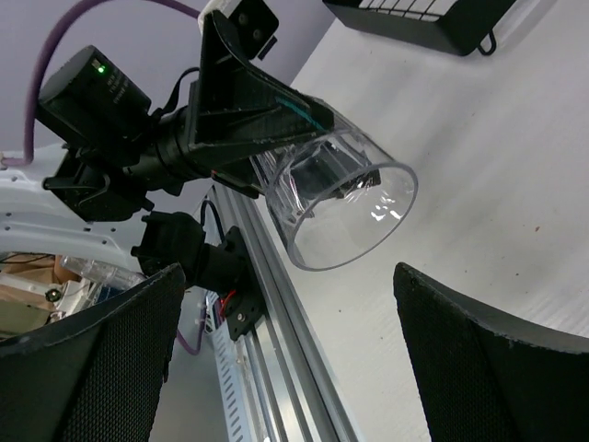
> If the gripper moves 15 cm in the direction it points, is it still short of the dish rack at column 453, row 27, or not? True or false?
true
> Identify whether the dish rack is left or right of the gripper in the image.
right
